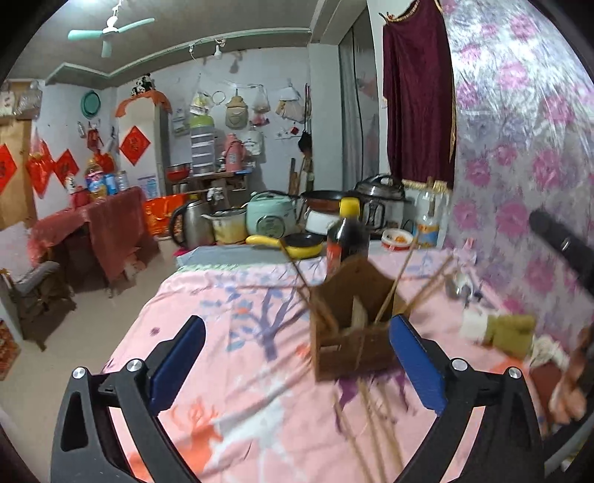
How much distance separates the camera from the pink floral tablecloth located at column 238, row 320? Around 48.7 cm.
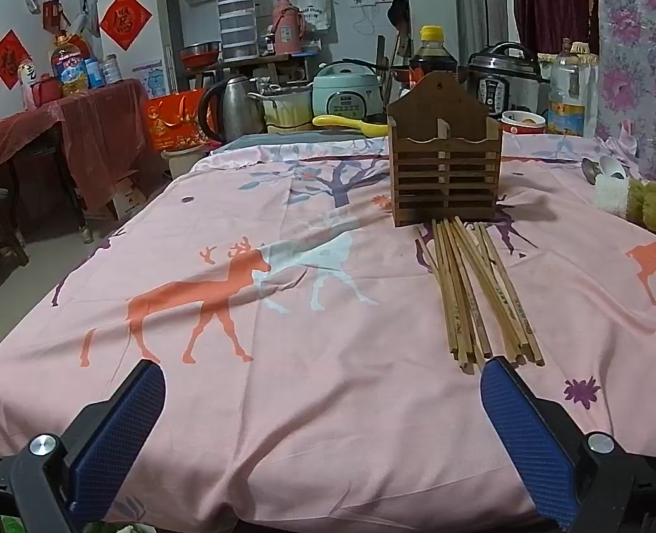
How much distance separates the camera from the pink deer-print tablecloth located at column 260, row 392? Around 28.4 cm.
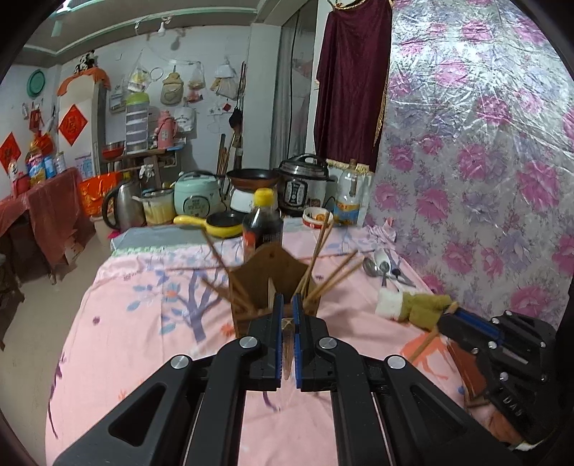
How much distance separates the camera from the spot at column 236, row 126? Around 207.2 cm.
